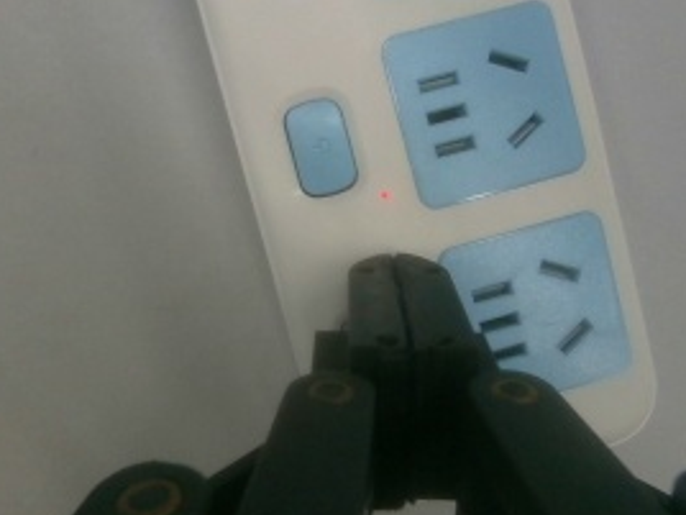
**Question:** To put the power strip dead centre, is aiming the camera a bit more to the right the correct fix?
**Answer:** no

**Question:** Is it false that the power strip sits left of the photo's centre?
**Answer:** no

